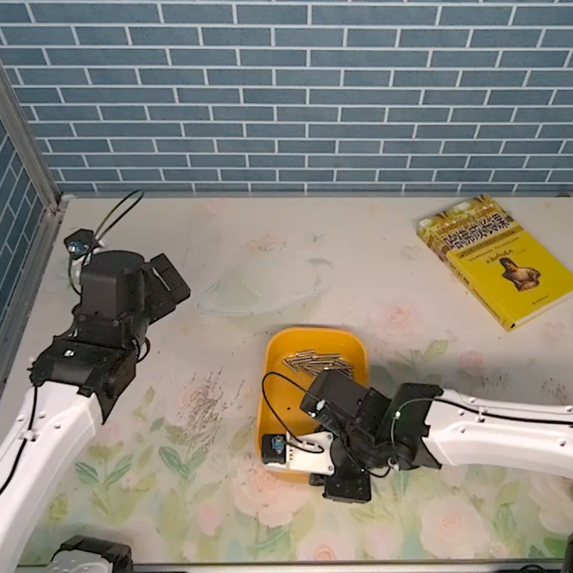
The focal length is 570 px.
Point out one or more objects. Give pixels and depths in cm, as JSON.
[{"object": "yellow paperback book", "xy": [519, 281], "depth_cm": 105.4}]
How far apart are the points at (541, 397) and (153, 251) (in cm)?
75.8
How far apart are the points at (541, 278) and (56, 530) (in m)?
0.896
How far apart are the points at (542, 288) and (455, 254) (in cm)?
16.5
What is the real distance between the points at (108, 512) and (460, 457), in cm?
53.8
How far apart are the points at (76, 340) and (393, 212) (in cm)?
75.9
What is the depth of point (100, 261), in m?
0.605
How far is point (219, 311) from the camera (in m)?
1.056
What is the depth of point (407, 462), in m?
0.599
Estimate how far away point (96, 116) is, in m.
1.118
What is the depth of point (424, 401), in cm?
60.0
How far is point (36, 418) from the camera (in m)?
0.503
